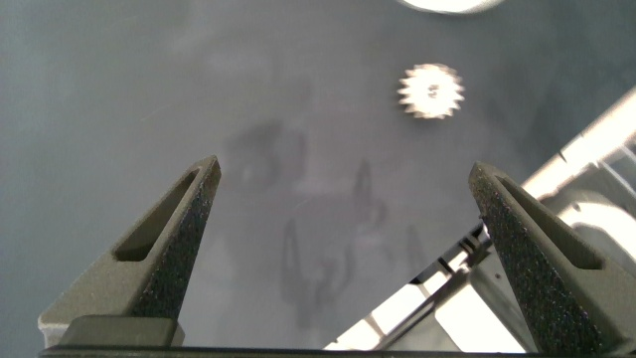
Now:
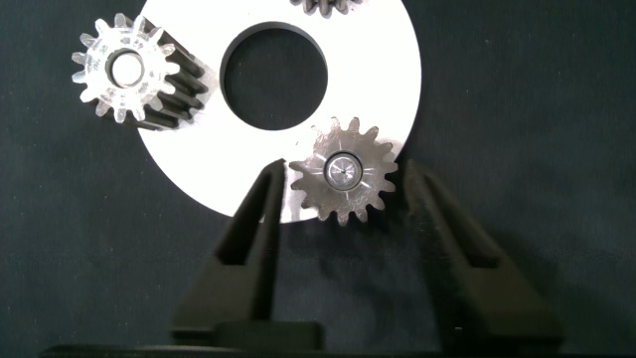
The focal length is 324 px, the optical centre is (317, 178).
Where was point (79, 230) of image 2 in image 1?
out of view
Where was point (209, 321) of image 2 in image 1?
on the gripper
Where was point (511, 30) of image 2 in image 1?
out of view
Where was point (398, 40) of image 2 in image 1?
out of view
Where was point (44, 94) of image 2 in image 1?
out of view
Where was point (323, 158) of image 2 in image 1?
out of view
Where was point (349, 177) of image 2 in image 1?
out of view
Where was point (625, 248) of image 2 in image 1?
[573, 103]
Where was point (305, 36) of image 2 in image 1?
out of view
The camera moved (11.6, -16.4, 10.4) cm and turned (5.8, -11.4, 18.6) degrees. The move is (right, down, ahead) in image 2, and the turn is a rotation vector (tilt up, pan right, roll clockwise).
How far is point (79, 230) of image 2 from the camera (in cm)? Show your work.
Same point in image 1: out of view, so can't triangulate
Depth ≈ 15.9 cm
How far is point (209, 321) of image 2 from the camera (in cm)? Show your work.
Same point in image 1: it moves with the camera, so can't triangulate
Depth ≈ 6.6 cm
